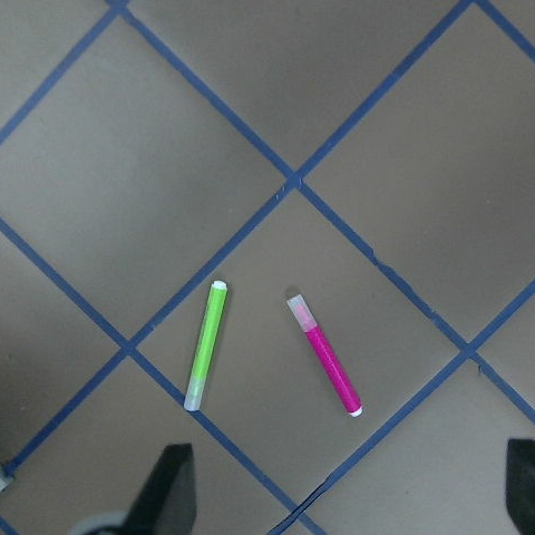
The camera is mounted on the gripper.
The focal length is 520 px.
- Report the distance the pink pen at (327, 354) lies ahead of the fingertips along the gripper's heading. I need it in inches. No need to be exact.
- roughly 14in
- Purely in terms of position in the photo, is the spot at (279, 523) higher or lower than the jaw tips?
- lower
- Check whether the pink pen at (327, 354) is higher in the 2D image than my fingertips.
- yes
